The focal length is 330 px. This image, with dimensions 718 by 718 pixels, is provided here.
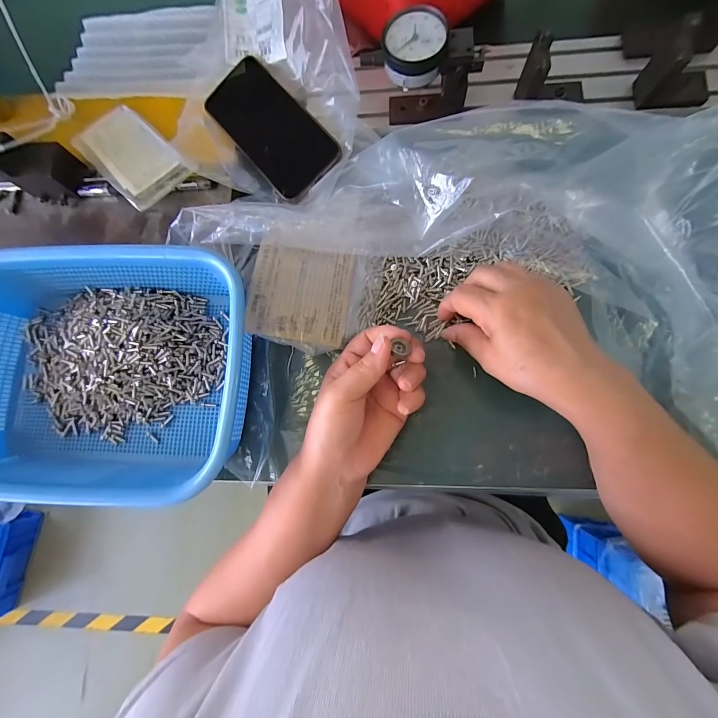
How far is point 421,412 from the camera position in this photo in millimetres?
311

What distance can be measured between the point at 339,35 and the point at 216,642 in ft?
1.677

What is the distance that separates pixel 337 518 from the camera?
0.278m

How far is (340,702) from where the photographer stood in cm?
15.7

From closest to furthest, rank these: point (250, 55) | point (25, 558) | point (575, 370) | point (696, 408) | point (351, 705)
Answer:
point (351, 705) → point (575, 370) → point (696, 408) → point (250, 55) → point (25, 558)

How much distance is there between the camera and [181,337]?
1.063 ft

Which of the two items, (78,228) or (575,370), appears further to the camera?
(78,228)

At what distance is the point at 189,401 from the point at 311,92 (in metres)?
0.346

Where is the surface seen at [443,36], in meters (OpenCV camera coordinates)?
(0.069, -0.264, 0.266)

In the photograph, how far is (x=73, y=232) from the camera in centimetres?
35.5

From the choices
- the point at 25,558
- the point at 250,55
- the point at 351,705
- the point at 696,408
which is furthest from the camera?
the point at 25,558

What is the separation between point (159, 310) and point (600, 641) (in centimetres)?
40.8

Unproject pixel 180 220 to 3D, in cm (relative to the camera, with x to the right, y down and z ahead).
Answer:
(-15.7, -12.3, 29.2)

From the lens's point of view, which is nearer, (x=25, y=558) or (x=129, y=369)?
(x=129, y=369)

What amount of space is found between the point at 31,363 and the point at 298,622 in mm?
376

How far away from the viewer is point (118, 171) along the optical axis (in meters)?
0.342

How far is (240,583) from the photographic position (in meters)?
0.285

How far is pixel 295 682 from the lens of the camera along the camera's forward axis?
0.171m

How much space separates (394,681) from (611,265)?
0.354m

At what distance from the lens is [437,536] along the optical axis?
0.895 ft

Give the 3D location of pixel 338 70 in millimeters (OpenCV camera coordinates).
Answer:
(-20, -283, 320)

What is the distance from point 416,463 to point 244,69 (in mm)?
445

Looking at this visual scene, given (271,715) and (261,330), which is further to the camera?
(261,330)
